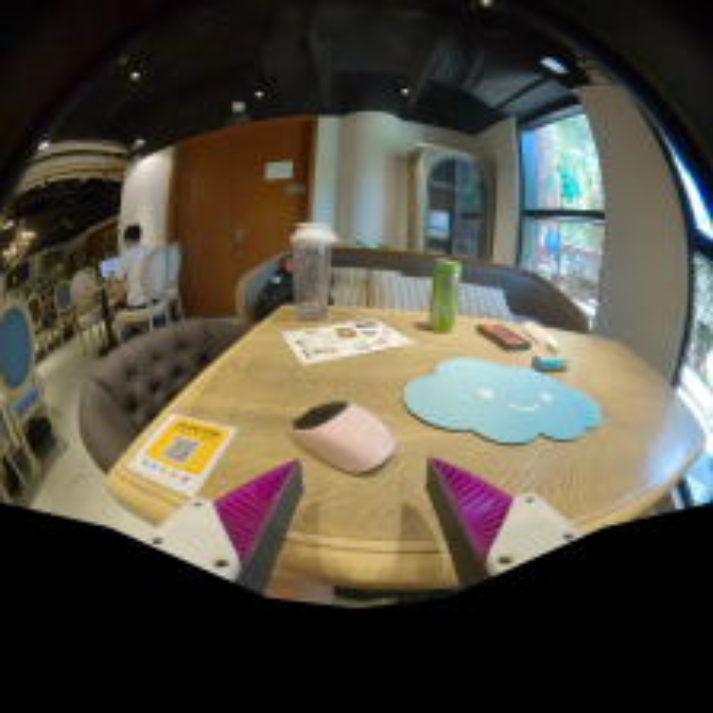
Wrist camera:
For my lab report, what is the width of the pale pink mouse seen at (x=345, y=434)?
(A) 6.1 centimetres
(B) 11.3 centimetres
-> A
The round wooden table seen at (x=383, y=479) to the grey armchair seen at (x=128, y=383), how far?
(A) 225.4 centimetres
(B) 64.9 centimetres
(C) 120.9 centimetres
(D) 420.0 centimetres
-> B
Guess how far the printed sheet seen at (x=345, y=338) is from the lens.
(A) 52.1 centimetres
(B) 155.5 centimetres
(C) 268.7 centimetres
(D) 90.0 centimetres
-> A
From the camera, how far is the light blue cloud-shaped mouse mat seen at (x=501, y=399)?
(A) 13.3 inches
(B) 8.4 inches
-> A
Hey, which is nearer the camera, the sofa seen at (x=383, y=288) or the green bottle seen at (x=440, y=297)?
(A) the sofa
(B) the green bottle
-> B
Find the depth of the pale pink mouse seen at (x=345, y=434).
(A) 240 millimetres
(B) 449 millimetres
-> A
